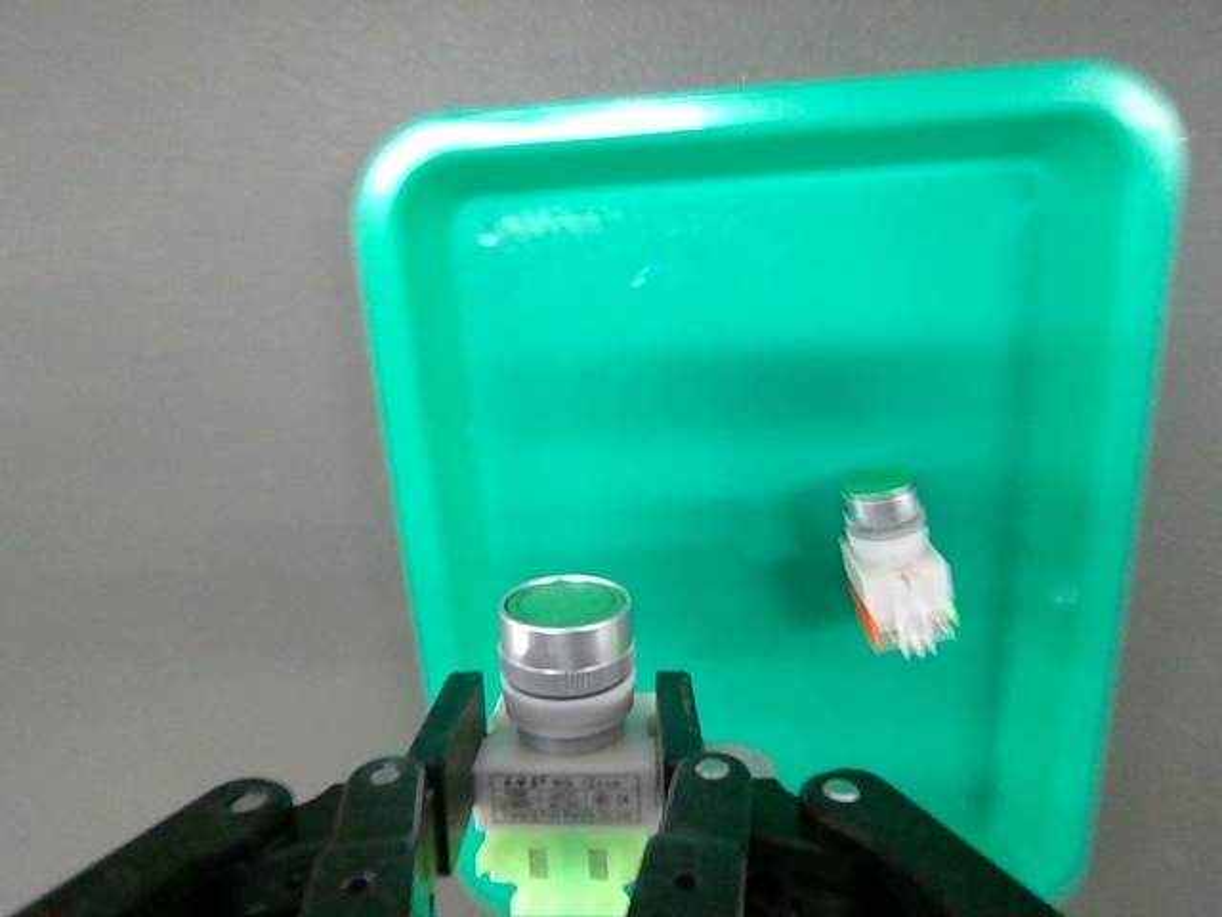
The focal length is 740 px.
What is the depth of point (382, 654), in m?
0.325
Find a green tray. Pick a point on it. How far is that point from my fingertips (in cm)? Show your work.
Where the fingertips would meet: at (570, 746), depth ≈ 16.4 cm
Green tray: at (669, 314), depth ≈ 27.4 cm
Ahead = object depth − fingertip depth = 27.4 − 16.4 = 11.0 cm
Right of the fingertips ≈ 3.0 cm
Down from the fingertips ≈ -11.9 cm
Total distance = √(ahead² + right² + down²) = √(11.0² + 3.0² + (-11.9)²) = 16.5 cm
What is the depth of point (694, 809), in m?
0.106
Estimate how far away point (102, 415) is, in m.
0.301
